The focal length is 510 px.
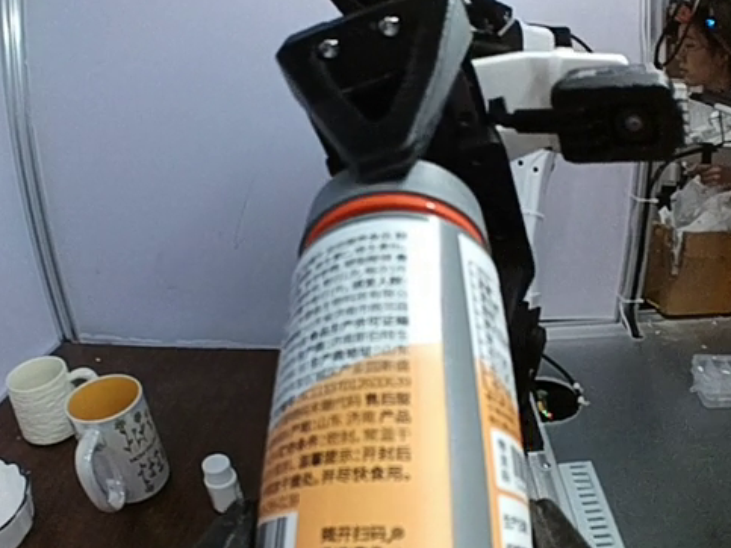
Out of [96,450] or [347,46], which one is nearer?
[347,46]

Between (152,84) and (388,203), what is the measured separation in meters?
0.75

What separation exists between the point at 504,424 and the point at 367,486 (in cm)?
2.9

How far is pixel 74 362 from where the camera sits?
2.511 ft

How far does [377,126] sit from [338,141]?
0.01m

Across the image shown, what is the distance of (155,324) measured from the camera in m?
0.87

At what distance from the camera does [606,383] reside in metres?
0.63

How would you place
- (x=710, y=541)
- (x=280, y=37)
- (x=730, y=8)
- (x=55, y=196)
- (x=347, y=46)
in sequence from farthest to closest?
1. (x=55, y=196)
2. (x=280, y=37)
3. (x=730, y=8)
4. (x=710, y=541)
5. (x=347, y=46)

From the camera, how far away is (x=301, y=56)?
153mm

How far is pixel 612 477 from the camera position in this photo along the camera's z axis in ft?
1.55

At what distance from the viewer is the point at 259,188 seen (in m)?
0.76

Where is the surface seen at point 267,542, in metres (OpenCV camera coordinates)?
(-0.016, 0.043, 0.074)

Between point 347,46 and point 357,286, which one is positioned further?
point 347,46

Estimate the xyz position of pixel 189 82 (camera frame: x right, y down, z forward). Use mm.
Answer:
(-270, -291, 712)

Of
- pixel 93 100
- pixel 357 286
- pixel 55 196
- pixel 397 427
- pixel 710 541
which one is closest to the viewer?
pixel 397 427

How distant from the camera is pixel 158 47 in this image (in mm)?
694

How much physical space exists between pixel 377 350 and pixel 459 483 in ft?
0.09

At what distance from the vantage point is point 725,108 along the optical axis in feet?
1.66

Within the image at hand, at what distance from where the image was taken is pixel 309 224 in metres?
0.12

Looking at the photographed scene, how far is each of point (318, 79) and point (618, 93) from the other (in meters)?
0.12

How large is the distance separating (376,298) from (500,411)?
31 millimetres

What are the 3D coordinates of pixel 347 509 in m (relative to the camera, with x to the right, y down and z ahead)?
(-0.003, 0.034, 0.069)

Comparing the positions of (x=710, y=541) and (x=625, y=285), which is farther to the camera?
(x=625, y=285)
